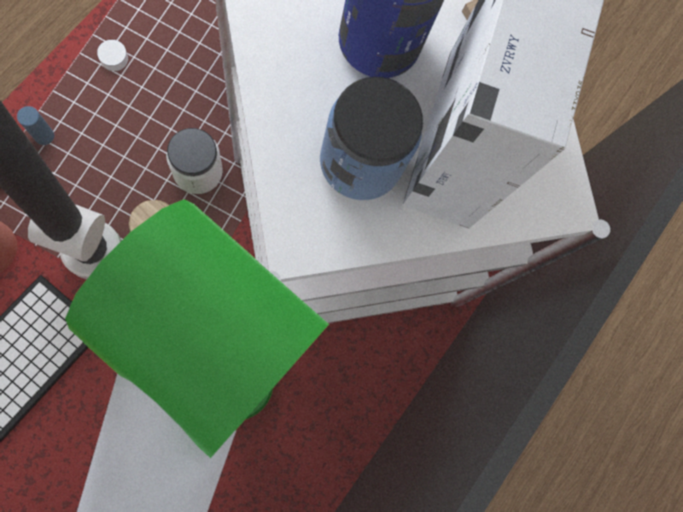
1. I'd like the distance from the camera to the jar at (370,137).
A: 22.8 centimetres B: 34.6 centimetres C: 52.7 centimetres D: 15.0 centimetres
C
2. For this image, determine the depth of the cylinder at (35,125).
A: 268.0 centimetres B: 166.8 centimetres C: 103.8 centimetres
C
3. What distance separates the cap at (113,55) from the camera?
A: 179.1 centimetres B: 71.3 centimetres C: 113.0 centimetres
C
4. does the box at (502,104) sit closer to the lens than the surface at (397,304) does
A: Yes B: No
A
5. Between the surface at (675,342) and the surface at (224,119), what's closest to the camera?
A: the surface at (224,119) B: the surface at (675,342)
A
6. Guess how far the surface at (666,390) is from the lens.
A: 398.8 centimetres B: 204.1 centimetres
B
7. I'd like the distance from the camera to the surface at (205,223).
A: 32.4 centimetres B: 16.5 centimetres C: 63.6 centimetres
A
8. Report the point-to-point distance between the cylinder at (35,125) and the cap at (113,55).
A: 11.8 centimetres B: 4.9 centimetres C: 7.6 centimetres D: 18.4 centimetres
D
